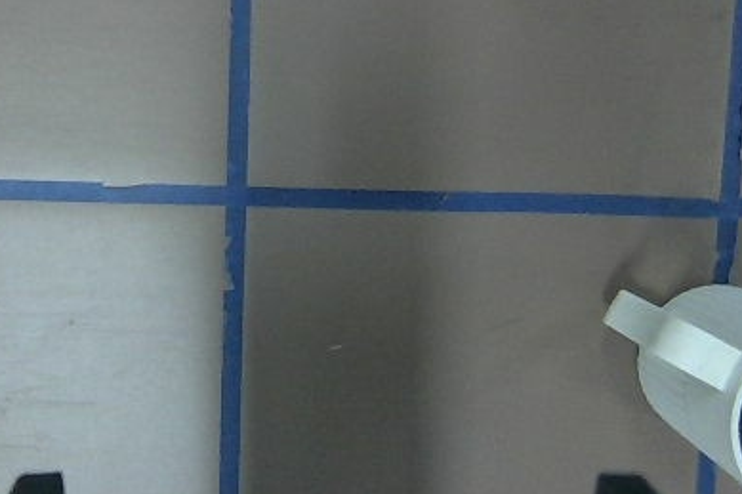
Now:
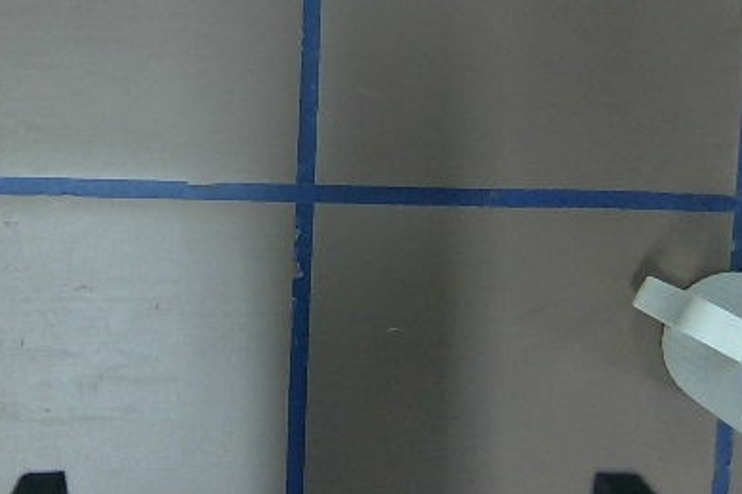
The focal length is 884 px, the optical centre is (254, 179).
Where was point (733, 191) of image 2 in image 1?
[716, 195]
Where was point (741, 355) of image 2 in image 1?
[723, 383]
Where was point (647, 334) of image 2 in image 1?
[620, 356]
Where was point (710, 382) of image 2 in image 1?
[690, 411]
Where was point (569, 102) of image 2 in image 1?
[533, 93]
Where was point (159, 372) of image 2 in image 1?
[73, 396]
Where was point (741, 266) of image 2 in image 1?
[725, 278]
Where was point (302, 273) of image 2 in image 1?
[233, 285]
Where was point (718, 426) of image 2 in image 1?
[699, 459]
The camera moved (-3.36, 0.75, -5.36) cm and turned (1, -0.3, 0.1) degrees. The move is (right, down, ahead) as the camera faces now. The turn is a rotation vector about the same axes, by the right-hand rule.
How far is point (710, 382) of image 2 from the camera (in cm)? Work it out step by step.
Match in image 1: (690, 411)
Lens distortion: small
With the camera's turn undone = (690, 411) rotated by (-1, 0.3, -0.1) degrees = (698, 427)
Shift in y = 427 - 382 = 45 px
Pixels from centre = 427 - 179 = 248 px
Depth = (focal length * move down - pixels from centre * move ahead) / shift = (884 * 0.75 - 248 * (-5.36)) / 45 = (663 - (-1329.28)) / 45 = 1992.28 / 45 = 44.3 cm
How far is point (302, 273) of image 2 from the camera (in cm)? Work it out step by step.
Match in image 1: (233, 285)
Lens distortion: small
With the camera's turn undone = (233, 285) rotated by (-1, 0.3, -0.1) degrees = (238, 301)
Shift in x = 238 - 302 = -64 px
Pixels from centre = 238 - 254 = -16 px
Depth = (focal length * move right - pixels from centre * move ahead) / shift = (884 * (-3.36) - (-16) * (-5.36)) / (-64) = (-2970.24 - 85.76) / (-64) = -3056 / (-64) = 47.8 cm
